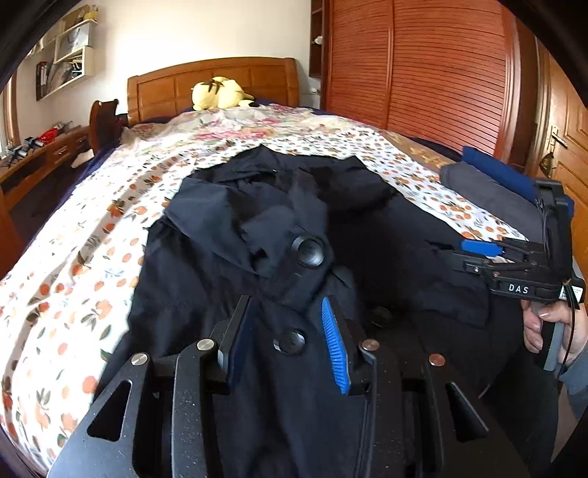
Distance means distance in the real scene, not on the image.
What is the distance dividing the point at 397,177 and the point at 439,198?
125mm

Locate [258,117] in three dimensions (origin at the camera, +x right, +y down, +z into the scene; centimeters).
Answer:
(-16.9, -77.7, 120.2)

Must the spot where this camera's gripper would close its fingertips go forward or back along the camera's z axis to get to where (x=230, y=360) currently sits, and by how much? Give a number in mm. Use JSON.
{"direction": "back", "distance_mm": 61}

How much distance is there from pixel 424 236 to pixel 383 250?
0.091 m

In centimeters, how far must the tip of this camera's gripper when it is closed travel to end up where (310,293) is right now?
5.7

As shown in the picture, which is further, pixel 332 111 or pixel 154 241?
pixel 332 111

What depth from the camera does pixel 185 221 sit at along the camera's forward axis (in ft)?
0.918

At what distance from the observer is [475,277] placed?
197 mm

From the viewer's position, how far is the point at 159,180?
478 millimetres

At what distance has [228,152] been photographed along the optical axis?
635 millimetres

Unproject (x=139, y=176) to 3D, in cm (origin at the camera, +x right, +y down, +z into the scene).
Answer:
(-35.7, -17.1, 44.6)

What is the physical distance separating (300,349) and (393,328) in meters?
0.084

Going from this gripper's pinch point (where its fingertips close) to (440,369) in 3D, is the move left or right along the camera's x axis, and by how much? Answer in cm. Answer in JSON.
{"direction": "right", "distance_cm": 5.4}

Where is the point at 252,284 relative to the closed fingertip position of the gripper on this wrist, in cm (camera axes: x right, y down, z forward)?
(-3.4, 0.1, 9.3)

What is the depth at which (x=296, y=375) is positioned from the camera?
0.150 meters

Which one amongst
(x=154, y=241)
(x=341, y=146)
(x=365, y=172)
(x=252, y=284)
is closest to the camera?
(x=252, y=284)

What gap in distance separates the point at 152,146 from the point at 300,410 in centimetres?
106.1

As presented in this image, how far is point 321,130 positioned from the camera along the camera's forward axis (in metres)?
0.875

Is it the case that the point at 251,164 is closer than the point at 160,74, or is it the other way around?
the point at 251,164

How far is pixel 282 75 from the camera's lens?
143.4 centimetres

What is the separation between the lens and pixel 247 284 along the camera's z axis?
0.222 m

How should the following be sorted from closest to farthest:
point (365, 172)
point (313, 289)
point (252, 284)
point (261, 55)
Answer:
1. point (313, 289)
2. point (252, 284)
3. point (365, 172)
4. point (261, 55)

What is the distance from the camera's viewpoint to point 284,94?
1.518m

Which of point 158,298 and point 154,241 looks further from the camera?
point 154,241

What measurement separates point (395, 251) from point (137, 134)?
4.769ft

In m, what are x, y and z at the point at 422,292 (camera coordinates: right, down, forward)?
(0.129, 0.043, 0.187)

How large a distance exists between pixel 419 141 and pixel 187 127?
1.223m
